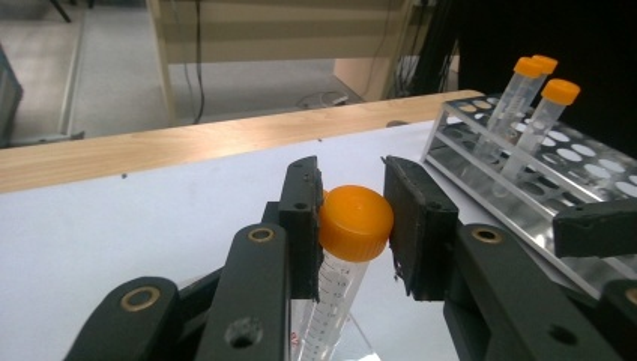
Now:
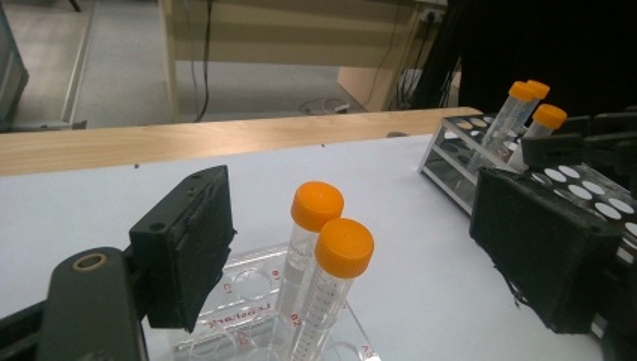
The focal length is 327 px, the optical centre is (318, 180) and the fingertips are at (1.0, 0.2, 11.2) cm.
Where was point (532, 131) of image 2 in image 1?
[542, 109]
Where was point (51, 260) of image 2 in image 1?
[34, 285]
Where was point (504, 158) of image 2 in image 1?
[512, 140]
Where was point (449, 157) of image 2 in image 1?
[453, 143]
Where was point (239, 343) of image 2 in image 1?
out of view
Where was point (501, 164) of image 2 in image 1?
[509, 147]
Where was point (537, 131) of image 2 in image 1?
[547, 109]
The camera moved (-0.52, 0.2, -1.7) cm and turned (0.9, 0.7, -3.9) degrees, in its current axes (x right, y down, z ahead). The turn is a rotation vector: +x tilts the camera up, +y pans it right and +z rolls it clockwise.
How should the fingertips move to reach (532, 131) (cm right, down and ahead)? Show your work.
Same point in image 1: (542, 109)
Lens distortion: small
Corrected for the turn = (542, 109) rotated by (-0.9, -0.7, 3.9) degrees = (540, 130)
Disparity in x = 540 - 532 = 8 px, too small to triangulate
Depth by eye ≈ 27.3 cm
Right of the camera ≈ 18.1 cm
Down from the camera ≈ -4.1 cm
Offset = (right, down, depth) - fingertips = (18.1, -4.1, 27.3) - (1.0, 0.2, 11.2) = (17.1, -4.3, 16.1) cm
Between the fingers? no
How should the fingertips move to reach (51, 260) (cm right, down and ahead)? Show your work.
Same point in image 1: (34, 285)
Lens distortion: small
Corrected for the turn = (34, 285) rotated by (-0.9, -0.7, 3.9) degrees = (19, 272)
Disparity in x = 19 - 51 = -32 px
Pixels from centre = 19 - 318 = -299 px
Depth = (focal length · move right - pixels from centre · move ahead) / disparity = (327 · (-0.52) - (-299) · (-1.7)) / (-32) = (-170.04 - 508.3) / (-32) = -678.34 / (-32) = 21.2 cm
Right of the camera ≈ -17.5 cm
Down from the camera ≈ 5.3 cm
Offset = (right, down, depth) - fingertips = (-17.5, 5.3, 21.2) - (1.0, 0.2, 11.2) = (-18.5, 5.1, 10.0) cm
Between the fingers? no
